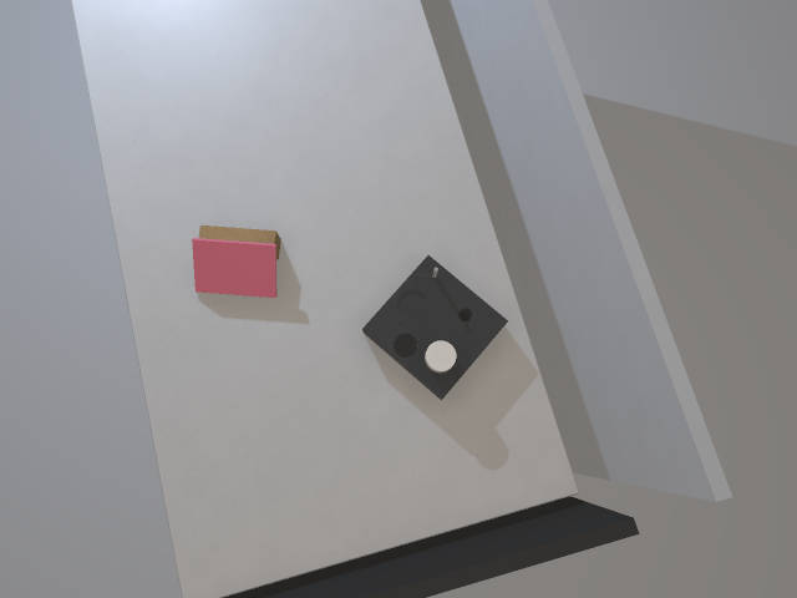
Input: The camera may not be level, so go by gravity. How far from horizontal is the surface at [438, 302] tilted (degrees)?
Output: 0°.
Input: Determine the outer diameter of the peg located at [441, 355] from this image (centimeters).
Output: 4.6 centimeters.
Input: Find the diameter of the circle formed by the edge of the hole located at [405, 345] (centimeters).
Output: 3.8 centimeters.
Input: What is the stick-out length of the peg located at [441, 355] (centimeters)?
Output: 2.6 centimeters.
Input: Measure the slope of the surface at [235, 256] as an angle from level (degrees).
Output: 35°.
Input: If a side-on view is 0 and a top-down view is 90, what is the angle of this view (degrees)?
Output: 78°.
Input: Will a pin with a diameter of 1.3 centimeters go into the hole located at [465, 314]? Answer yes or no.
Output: Yes.
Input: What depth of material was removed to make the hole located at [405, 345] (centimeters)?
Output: 1.7 centimeters.
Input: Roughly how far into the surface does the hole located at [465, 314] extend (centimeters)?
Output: 3.6 centimeters.
